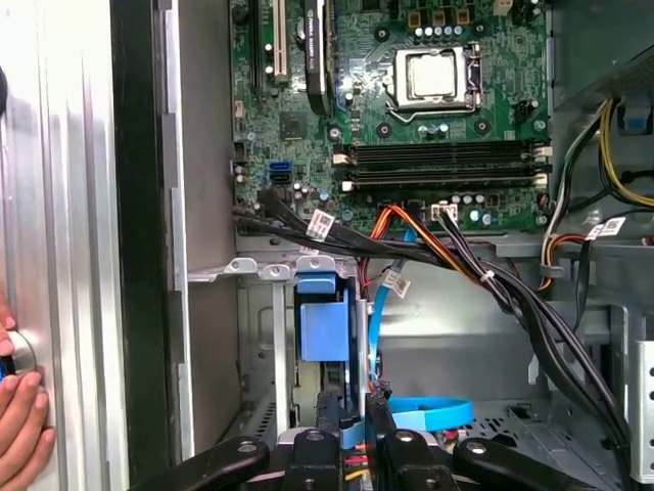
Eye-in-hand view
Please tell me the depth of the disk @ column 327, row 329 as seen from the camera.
18.2 cm.
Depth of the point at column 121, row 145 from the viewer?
Close to 16.8 cm.
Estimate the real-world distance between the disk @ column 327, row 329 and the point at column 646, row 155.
~30.2 cm
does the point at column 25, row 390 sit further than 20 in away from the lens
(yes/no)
No.
